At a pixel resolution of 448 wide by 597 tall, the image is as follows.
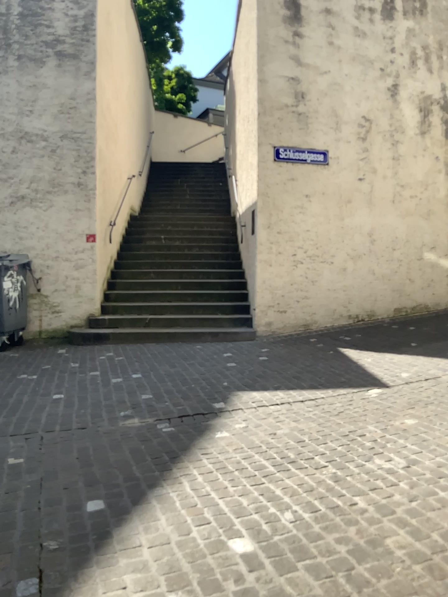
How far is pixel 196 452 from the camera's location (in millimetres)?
3176

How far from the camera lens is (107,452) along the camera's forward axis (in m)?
3.21

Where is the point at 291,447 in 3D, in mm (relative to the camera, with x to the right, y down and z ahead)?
(430, 975, 3184)

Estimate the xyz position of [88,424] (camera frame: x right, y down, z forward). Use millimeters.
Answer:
(-1053, 987, 3814)

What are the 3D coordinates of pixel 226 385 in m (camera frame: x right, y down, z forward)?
(0.01, 0.89, 4.97)

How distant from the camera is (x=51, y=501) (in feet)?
8.30

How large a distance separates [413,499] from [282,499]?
2.11 ft

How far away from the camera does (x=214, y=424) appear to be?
376cm

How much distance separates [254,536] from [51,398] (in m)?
2.98

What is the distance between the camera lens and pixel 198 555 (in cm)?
202

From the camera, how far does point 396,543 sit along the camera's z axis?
6.86 ft

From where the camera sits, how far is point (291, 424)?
3658mm

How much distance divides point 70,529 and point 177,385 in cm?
277

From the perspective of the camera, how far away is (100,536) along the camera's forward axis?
2.16 meters

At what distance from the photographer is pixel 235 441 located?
11.1ft
